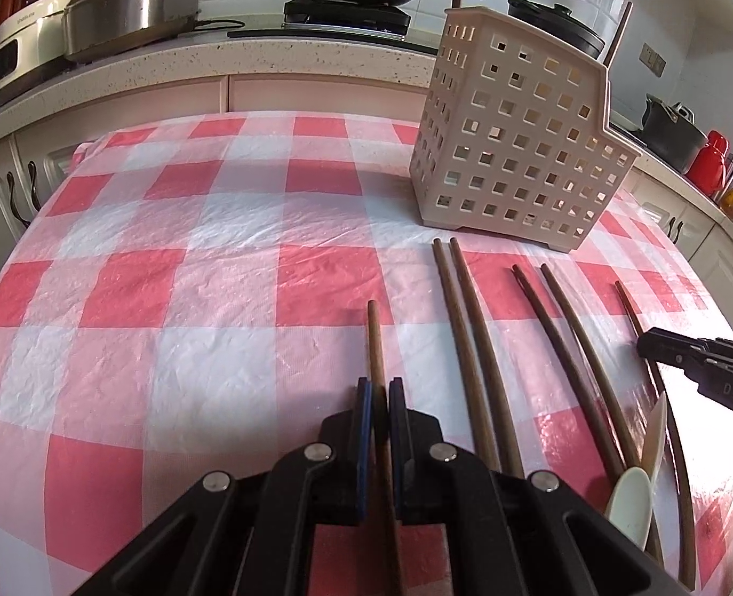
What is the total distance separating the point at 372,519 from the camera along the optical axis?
0.10 m

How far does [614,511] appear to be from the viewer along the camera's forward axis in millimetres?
89

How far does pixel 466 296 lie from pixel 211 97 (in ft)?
1.18

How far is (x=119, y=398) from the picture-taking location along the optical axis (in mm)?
108

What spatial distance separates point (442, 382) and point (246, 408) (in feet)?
0.28

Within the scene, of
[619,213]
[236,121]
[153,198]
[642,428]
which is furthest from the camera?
[619,213]

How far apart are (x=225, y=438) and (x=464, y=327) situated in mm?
123

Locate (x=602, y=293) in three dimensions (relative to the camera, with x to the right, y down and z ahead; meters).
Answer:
(0.187, -0.005, 0.213)

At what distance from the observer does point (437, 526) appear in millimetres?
99

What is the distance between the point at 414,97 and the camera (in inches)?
13.48

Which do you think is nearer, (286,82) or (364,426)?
(364,426)

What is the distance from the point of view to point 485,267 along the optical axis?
7.94 inches

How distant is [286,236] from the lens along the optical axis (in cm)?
19.0

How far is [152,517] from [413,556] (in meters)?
0.10

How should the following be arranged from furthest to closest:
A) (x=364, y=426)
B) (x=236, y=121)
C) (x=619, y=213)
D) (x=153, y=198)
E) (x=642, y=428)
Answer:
(x=619, y=213)
(x=236, y=121)
(x=153, y=198)
(x=642, y=428)
(x=364, y=426)

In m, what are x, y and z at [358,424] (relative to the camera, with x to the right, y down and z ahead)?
(-0.002, 0.037, 0.092)

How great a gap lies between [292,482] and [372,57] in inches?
14.91

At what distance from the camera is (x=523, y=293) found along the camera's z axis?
192 mm

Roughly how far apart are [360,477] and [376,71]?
14.81 inches

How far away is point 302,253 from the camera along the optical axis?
0.18 meters

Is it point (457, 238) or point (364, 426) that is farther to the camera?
point (457, 238)

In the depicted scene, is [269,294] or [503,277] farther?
[503,277]

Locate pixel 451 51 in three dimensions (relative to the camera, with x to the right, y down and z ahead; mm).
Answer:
(51, -155, 159)
